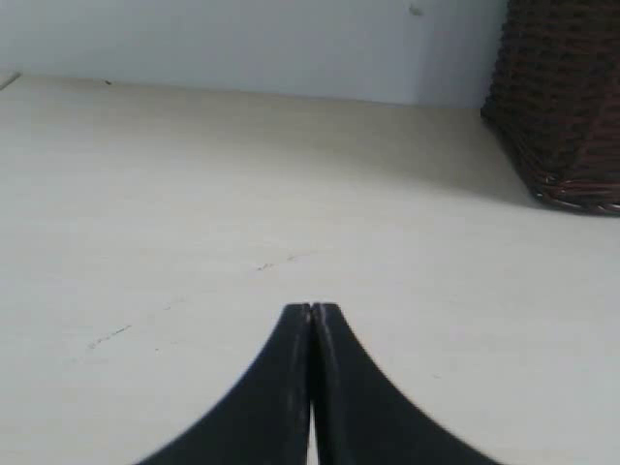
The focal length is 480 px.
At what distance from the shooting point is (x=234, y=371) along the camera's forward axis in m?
0.297

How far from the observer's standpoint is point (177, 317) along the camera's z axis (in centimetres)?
32.7

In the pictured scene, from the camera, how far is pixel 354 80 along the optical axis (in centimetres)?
65.2

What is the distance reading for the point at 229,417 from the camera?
70 mm

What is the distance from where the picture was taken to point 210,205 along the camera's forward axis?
435mm

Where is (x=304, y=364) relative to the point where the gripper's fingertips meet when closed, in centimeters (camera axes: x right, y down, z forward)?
(-0.2, -0.4, -3.2)

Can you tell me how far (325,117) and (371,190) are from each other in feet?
0.558

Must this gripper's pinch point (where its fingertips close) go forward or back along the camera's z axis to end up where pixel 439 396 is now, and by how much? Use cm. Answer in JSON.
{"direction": "forward", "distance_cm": 17.5}

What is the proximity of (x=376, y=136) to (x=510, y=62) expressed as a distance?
176 mm

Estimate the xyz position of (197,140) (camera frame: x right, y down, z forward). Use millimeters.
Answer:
(-124, -78, 533)

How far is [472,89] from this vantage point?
2.179 ft

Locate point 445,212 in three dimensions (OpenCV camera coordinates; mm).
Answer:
(132, 2, 460)

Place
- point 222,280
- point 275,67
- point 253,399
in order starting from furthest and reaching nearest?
point 275,67 > point 222,280 > point 253,399

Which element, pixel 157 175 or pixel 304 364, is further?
pixel 157 175

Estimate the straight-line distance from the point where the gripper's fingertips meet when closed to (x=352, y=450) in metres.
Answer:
0.059

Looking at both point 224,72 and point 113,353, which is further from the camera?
point 224,72

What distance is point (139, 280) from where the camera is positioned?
0.353m

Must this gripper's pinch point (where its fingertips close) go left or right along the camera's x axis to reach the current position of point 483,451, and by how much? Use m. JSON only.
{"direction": "right", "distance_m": 0.096}

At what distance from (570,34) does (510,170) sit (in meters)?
0.152

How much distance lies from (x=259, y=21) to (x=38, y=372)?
47.1cm

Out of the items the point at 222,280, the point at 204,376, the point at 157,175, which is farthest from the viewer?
the point at 157,175

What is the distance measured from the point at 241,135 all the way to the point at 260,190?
4.65 inches

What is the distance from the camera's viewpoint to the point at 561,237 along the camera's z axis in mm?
442

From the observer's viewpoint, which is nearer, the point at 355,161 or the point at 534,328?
the point at 534,328

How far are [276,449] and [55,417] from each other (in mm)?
258

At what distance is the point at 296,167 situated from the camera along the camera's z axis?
1.664 feet

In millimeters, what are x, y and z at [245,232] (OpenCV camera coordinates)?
(-54, 18, 409)
